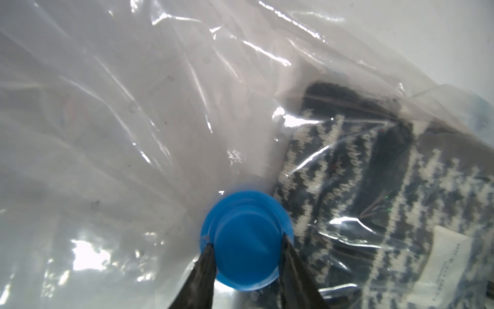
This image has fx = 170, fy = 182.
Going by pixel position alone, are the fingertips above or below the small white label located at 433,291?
above
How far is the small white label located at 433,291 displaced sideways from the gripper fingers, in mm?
129 mm to the right
